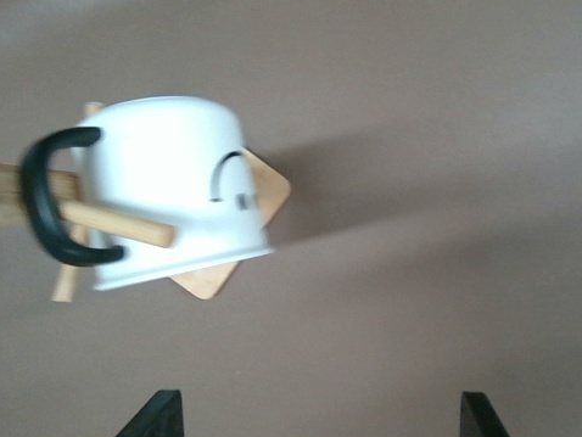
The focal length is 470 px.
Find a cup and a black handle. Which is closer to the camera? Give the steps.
Cup: at (160, 160), depth ~ 22.9 cm
Black handle: at (40, 206), depth ~ 19.8 cm
Comparison: 19.8 < 22.9
Answer: black handle
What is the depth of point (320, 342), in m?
0.531
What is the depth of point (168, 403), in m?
0.139
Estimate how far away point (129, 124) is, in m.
0.226
